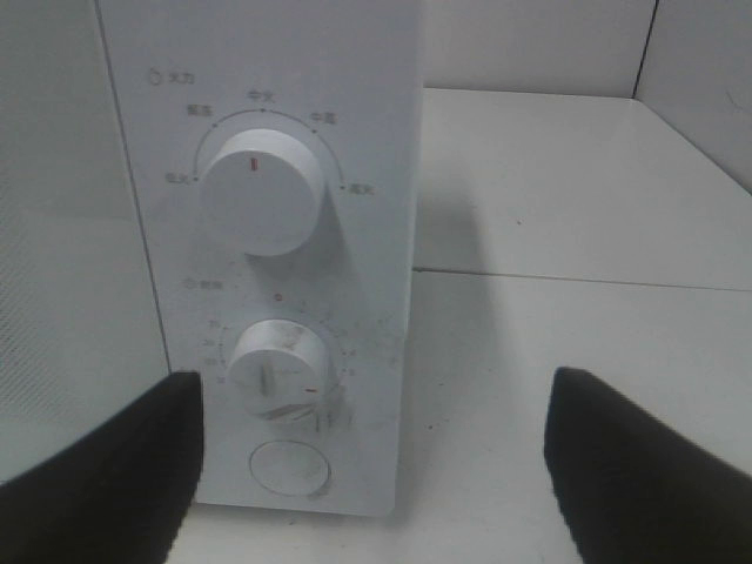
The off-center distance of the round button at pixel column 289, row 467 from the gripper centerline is 1.4 in to the left.
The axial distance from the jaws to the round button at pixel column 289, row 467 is 4.3 in.
